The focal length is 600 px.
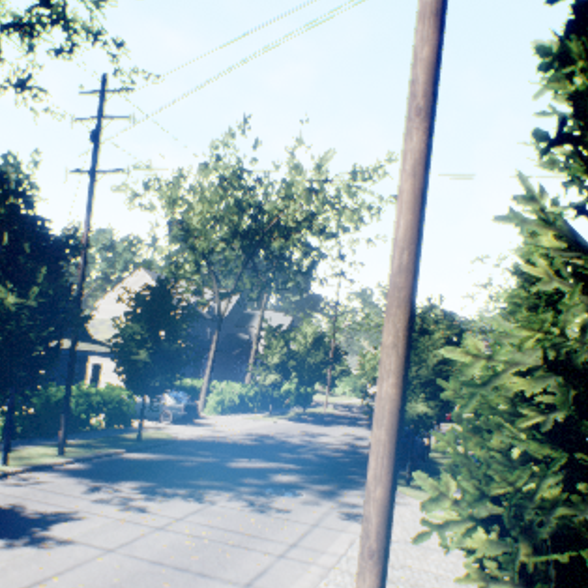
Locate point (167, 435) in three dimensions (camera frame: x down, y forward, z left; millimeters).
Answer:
(6222, 25025, 5508)

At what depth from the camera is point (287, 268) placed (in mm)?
39445

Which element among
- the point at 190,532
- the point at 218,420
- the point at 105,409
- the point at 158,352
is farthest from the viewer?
the point at 218,420

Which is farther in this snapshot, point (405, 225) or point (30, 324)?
point (30, 324)

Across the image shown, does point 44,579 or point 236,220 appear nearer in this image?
point 44,579

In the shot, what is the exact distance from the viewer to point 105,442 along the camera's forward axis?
69.6ft

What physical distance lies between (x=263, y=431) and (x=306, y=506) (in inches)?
627

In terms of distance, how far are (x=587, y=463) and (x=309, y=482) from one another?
14.6 meters

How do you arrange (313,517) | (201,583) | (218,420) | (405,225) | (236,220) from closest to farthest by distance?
(405,225)
(201,583)
(313,517)
(218,420)
(236,220)

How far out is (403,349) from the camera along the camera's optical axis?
4.25m

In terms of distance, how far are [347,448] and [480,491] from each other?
79.5ft

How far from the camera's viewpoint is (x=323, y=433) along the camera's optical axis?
111 ft

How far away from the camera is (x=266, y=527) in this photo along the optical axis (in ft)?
42.8

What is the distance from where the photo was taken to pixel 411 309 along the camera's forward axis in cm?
430

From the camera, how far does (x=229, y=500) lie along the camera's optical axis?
1507cm

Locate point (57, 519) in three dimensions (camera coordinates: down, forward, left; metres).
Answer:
(4.71, 11.67, 4.91)

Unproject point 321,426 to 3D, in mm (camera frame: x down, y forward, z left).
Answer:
(8751, 38195, -1640)

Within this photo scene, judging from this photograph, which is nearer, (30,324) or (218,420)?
(30,324)

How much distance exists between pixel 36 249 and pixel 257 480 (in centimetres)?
935

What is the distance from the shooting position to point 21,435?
2110cm

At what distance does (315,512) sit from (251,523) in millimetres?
2343

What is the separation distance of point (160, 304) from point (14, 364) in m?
7.95

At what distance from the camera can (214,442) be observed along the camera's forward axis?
25018mm
